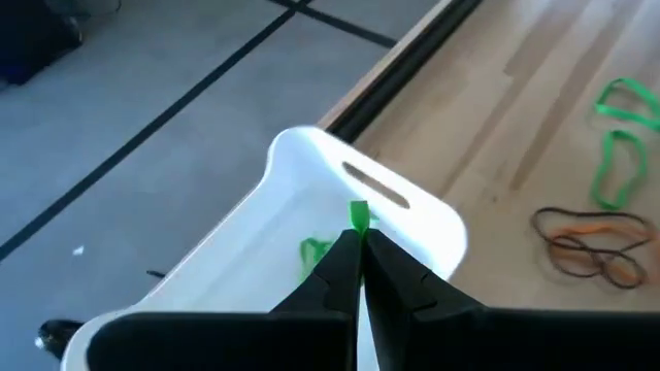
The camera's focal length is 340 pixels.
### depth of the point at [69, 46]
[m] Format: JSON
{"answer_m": 2.06}

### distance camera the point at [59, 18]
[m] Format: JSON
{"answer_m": 1.97}

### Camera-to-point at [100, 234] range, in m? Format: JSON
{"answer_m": 1.35}

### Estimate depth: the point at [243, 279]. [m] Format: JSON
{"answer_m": 0.26}

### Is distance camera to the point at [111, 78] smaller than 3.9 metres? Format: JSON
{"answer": true}

